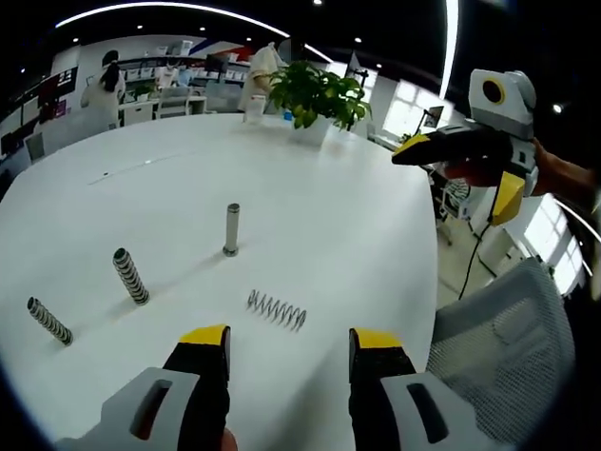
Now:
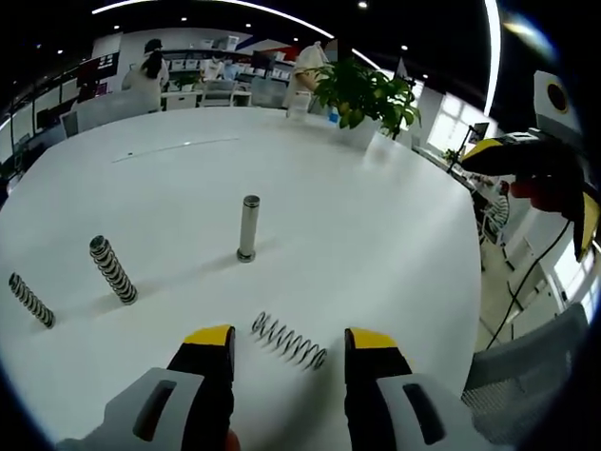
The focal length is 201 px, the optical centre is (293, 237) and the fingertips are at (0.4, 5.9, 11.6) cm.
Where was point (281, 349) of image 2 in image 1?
[272, 316]
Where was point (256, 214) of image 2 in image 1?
[237, 217]
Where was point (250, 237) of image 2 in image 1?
[234, 236]
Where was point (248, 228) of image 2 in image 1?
[232, 229]
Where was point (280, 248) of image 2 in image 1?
[259, 242]
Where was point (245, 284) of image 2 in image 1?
[235, 275]
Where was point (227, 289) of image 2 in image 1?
[222, 279]
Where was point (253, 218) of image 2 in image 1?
[236, 221]
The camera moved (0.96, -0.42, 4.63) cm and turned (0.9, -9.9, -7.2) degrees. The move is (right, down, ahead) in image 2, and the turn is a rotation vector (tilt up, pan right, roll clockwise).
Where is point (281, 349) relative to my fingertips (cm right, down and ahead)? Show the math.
Match in image 1: (272, 316)
Lens distortion: too large to triangulate
Depth ≈ 11.9 cm
Right of the camera ≈ -0.8 cm
Down from the camera ≈ 7.4 cm
From the fingertips = (right, down, depth) - fingertips = (-0.8, 7.4, 11.9) - (0.4, 5.9, 11.6) = (-1.2, 1.5, 0.3) cm
Between the fingers? maybe
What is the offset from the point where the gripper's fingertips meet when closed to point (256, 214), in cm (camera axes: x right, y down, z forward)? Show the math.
Match in image 1: (237, 217)
Lens distortion: too large to triangulate
Depth ≈ 14.2 cm
Right of the camera = (x - centre x) · depth / focal length = (256 - 293) · 14.2 / 201 = -2.6 cm
Down from the camera = (y - centre y) · depth / focal length = (214 - 237) · 14.2 / 201 = -1.6 cm
From the fingertips = (right, down, depth) - fingertips = (-2.6, -1.6, 14.2) - (0.4, 5.9, 11.6) = (-3.0, -7.5, 2.6) cm
Between the fingers? no
